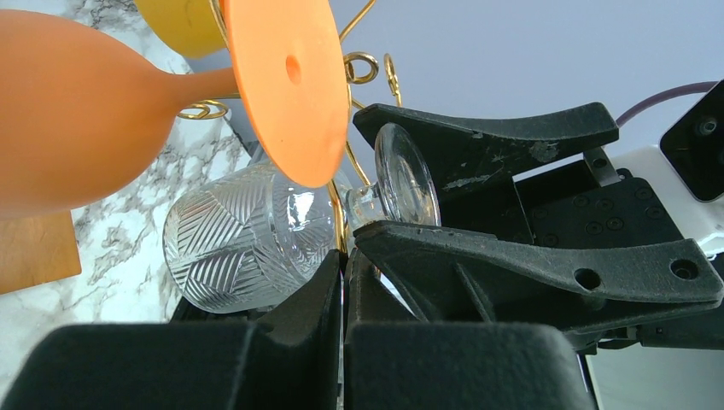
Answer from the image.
Find the depth of pixel [155, 278]. (Unit: inches) Approximately 17.9 inches.
Could you check which is nearer to the camera, pixel [613, 312] or pixel [36, 219]? Pixel [613, 312].
What distance separates pixel [155, 278] from pixel [36, 219] in inches? Approximately 6.4 inches.
distance from pixel [613, 312] to pixel [459, 250] in inches? Approximately 2.7 inches.
By what amount is pixel [704, 168] deeper than pixel [706, 287] in inches? Approximately 1.4 inches.
